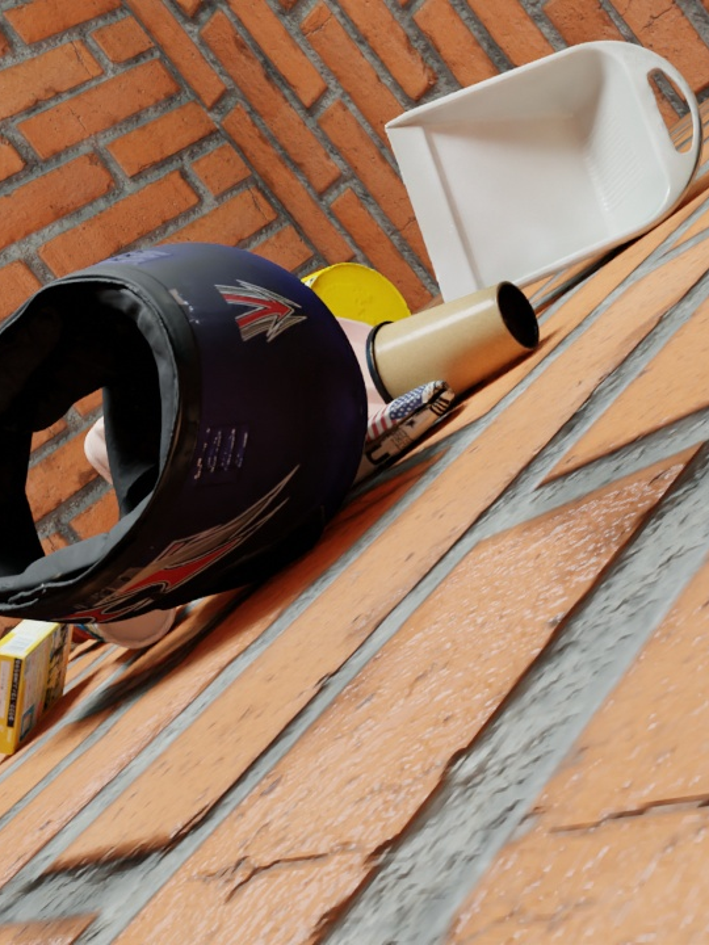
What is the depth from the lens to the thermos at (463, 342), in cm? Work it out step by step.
Edge pixels: (371, 378), (537, 320)
Physical span parallel to the image plane ≈ 14.7 cm
Span in pixels = √((537 - 371)² + (378 - 320)²) = 176 px
Focal length ≈ 1200 px
Distance from the camera = focal length × physical span / span in pixels = 1200 × 14.7 / 176 = 100.2 cm
